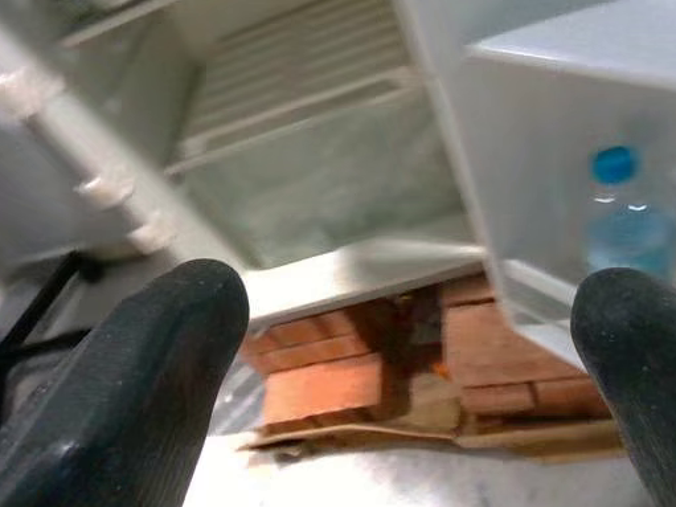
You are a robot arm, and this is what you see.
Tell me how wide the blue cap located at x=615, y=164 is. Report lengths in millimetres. 30
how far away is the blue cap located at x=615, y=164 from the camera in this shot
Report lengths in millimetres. 382
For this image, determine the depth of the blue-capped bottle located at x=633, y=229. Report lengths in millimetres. 399
